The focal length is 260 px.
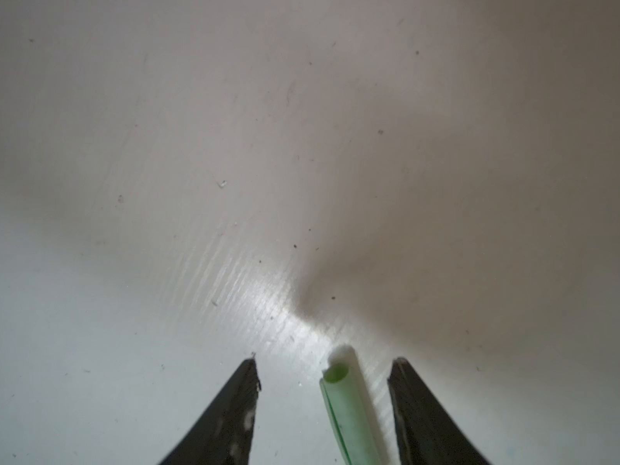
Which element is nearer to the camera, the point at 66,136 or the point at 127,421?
the point at 66,136

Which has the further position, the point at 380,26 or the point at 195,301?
the point at 195,301

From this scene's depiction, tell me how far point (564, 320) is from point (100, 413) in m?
0.23

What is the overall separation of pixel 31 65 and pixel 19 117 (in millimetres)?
24

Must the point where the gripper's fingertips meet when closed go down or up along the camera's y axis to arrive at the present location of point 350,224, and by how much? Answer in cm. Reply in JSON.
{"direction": "up", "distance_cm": 5.2}

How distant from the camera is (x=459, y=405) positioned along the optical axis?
11.5 centimetres

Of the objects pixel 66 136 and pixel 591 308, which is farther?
pixel 66 136

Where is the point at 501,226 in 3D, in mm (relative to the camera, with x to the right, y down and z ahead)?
(75, -2, 98)

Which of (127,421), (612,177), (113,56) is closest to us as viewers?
(612,177)

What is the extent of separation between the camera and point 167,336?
136 millimetres

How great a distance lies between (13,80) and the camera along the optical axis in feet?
0.41

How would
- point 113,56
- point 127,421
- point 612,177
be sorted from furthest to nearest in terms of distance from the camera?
point 127,421 → point 113,56 → point 612,177

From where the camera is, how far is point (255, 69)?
0.10m

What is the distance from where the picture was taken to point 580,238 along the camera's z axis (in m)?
0.09

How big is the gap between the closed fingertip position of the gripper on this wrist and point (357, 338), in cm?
3.0

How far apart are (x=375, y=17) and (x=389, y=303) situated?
106 mm

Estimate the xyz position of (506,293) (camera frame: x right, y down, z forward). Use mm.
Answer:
(80, 23, 102)

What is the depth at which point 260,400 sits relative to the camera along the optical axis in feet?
0.44

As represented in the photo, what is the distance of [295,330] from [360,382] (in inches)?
1.50

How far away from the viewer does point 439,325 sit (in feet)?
0.36

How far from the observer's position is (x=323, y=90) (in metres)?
0.10

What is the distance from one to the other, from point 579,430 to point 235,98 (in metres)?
0.19

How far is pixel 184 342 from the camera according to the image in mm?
135

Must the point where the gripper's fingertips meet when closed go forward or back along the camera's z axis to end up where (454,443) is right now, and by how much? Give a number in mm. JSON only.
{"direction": "back", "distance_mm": 35}

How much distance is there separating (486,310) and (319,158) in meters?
0.09

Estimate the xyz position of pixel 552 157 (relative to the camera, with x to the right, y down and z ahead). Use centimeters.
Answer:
(8.9, -2.6, 9.0)

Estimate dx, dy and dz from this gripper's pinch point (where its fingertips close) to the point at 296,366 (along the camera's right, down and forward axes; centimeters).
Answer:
(-1.0, 1.2, 3.2)
